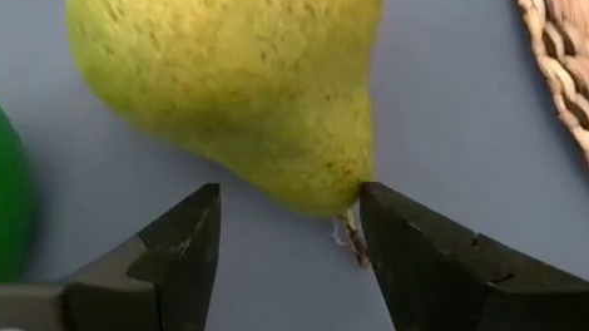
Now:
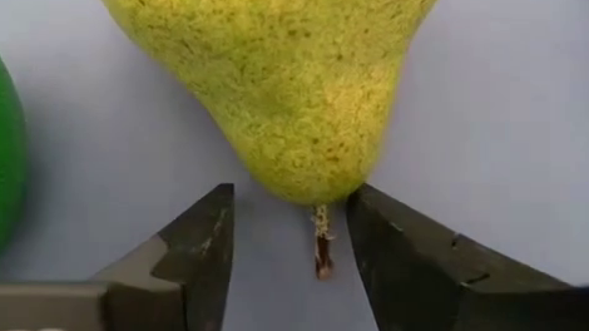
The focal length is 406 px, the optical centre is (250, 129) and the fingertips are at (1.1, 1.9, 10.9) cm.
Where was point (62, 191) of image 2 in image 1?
[65, 211]
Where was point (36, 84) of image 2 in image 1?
[35, 127]
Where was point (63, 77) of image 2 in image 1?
[58, 117]
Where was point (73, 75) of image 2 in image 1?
[66, 115]
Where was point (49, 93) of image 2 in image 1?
[46, 132]
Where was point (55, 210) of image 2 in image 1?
[61, 227]
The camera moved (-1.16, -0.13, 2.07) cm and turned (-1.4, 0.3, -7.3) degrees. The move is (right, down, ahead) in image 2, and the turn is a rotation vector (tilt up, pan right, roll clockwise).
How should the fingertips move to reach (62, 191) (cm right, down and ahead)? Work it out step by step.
Match in image 1: (65, 211)
Lens distortion: small
With the camera's turn undone = (65, 211) rotated by (1.4, -0.3, 7.3) degrees = (55, 177)
Shift in y = 177 - 191 = -14 px
Pixels from centre = 177 - 129 = 48 px
Depth = (focal length * move down - pixels from centre * move ahead) / shift = (406 * (-0.13) - 48 * 2.07) / (-14) = (-52.78 - 99.36) / (-14) = -152.14 / (-14) = 10.9 cm
Right of the camera = (x - centre x) * depth / focal length = (62 - 250) * 10.9 / 406 = -5.0 cm
Down from the camera = (y - centre y) * depth / focal length = (191 - 129) * 10.9 / 406 = 1.7 cm
From the fingertips = (right, down, depth) - fingertips = (-5.0, 1.7, 10.9) - (1.1, 1.9, 10.9) = (-6.1, -0.2, 0.0) cm
Would the fingertips close on that exact spot? no
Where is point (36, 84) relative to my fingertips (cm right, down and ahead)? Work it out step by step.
Match in image 1: (35, 127)
Lens distortion: small
With the camera's turn undone = (35, 127) rotated by (1.4, -0.3, 7.3) degrees = (35, 90)
Shift in y = 90 - 84 = 6 px, too small to triangulate
Depth by eye ~ 12.3 cm
Right of the camera = (x - centre x) * depth / focal length = (36 - 250) * 12.3 / 406 = -6.5 cm
Down from the camera = (y - centre y) * depth / focal length = (84 - 129) * 12.3 / 406 = -1.4 cm
From the fingertips = (right, down, depth) - fingertips = (-6.5, -1.4, 12.3) - (1.1, 1.9, 10.9) = (-7.6, -3.3, 1.4) cm
Would the fingertips close on that exact spot? no
